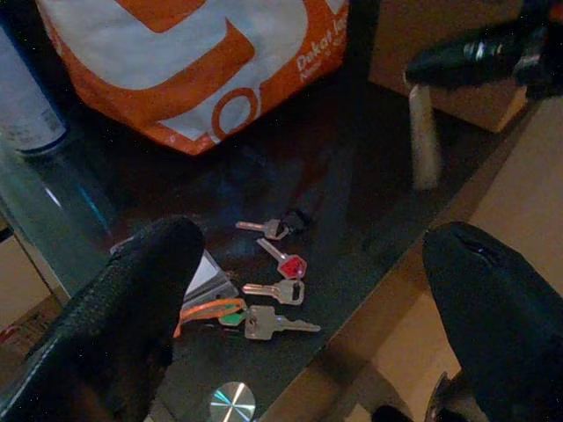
depth from camera for the point at (x=344, y=228)
=> Around 32.1 centimetres.
Looking at this photo, what's the depth of the point at (x=184, y=332)?
=> Around 26.5 centimetres.
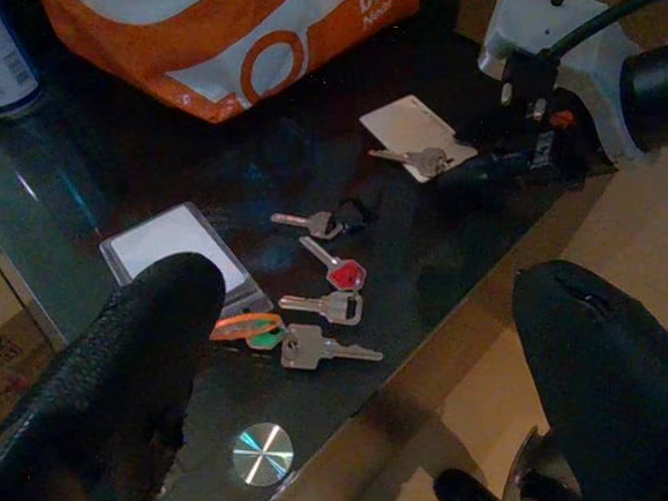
depth from camera for the point at (x=436, y=330)
=> Around 27.3 centimetres.
Looking at this photo, what's the depth of the point at (x=25, y=114)?
=> Around 37.7 centimetres.
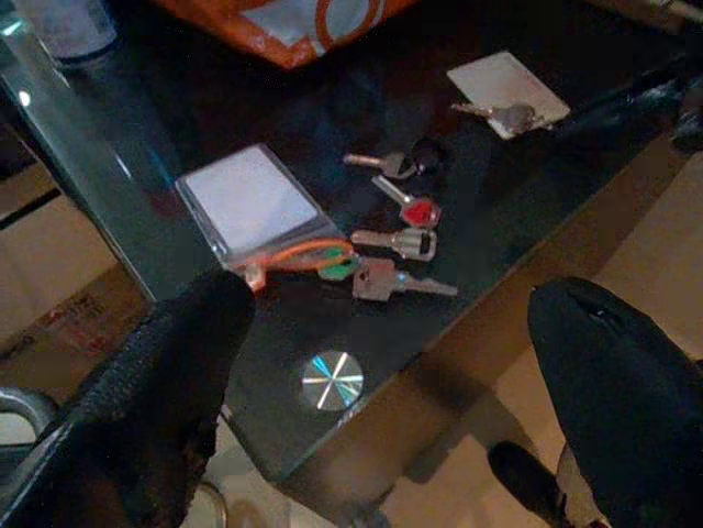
depth from camera for the point at (x=416, y=300)
=> Around 23.7 centimetres.
Looking at this photo, what's the depth of the point at (x=360, y=391)?
=> Around 21.6 centimetres.
